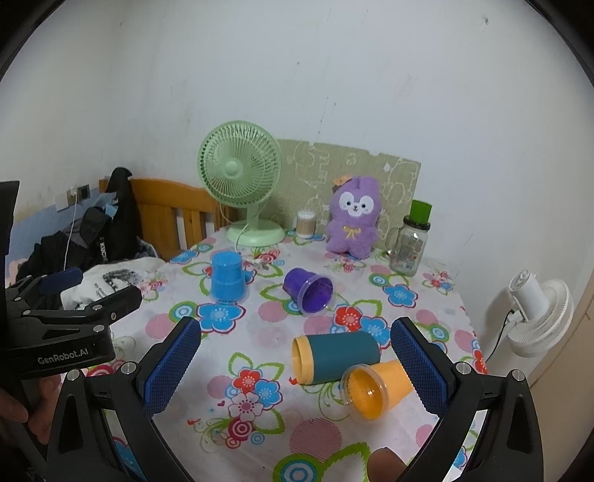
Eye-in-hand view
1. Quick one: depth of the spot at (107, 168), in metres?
about 0.908 m
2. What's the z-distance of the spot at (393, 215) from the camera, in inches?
about 24.7 in
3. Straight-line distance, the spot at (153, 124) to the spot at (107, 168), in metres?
about 0.510 m
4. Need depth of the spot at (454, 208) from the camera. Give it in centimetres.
about 55.4 cm
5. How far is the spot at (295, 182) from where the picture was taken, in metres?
about 0.680 m
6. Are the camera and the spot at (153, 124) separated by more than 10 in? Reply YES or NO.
YES
